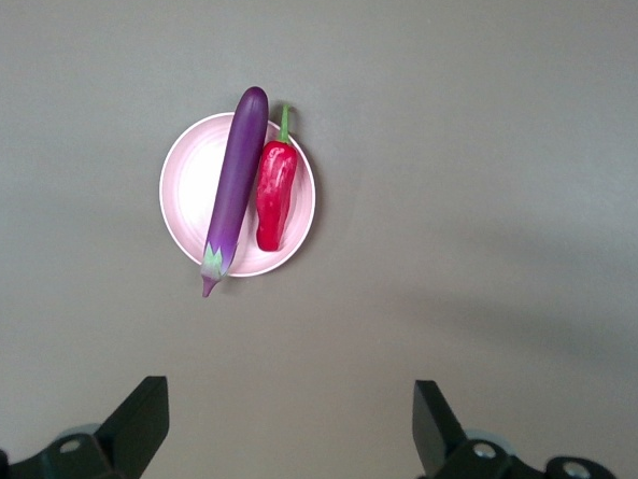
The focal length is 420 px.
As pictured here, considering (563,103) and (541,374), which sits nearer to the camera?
(563,103)

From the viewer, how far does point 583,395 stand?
498 millimetres

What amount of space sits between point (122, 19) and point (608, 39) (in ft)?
1.839

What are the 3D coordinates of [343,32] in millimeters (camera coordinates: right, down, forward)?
(28, -237, 482)

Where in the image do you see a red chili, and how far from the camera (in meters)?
(275, 194), 0.471 meters

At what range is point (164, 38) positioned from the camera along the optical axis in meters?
0.517

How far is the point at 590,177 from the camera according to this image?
1.514ft

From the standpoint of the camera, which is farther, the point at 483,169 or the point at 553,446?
the point at 553,446

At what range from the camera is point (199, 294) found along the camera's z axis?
561 millimetres

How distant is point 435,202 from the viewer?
0.493 m

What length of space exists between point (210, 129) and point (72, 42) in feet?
0.732

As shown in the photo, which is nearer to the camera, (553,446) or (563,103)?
(563,103)

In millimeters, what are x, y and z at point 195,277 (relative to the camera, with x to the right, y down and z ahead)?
(-166, 51, 558)

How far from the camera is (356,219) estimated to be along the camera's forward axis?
20.12 inches

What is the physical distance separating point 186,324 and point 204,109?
28.7 centimetres

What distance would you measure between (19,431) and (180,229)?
0.448 metres

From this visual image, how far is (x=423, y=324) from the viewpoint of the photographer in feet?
1.695

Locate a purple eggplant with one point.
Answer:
(234, 178)

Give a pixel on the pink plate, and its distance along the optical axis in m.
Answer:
[192, 189], 0.531 m

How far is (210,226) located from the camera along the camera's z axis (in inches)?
19.18
